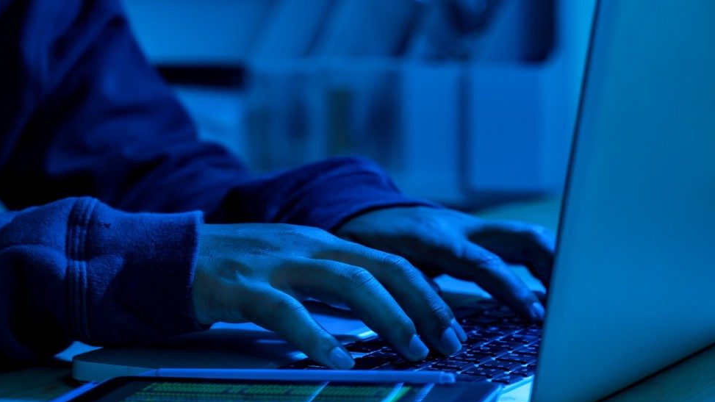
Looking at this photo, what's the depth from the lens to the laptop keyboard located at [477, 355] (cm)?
About 87.3 cm.
